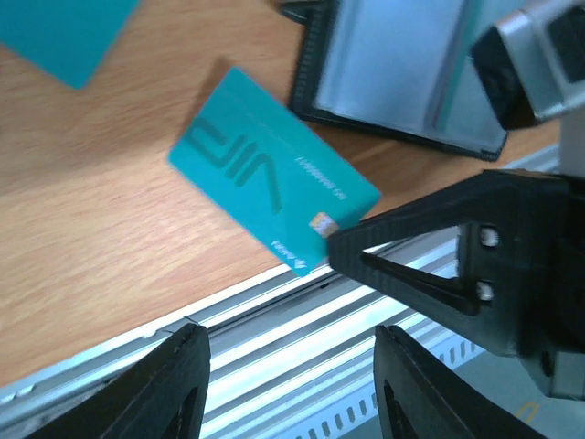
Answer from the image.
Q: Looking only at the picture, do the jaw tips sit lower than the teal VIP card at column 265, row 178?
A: Yes
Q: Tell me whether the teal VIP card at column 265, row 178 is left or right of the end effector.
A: Left
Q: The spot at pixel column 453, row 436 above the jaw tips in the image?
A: No
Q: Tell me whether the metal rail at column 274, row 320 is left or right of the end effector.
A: Left
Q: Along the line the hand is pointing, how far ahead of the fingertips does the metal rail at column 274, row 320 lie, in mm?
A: 104 millimetres
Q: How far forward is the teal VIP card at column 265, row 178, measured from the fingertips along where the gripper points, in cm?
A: 7.8 centimetres
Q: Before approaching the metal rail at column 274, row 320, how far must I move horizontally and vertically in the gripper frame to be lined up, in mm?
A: Left by 12 millimetres and down by 86 millimetres
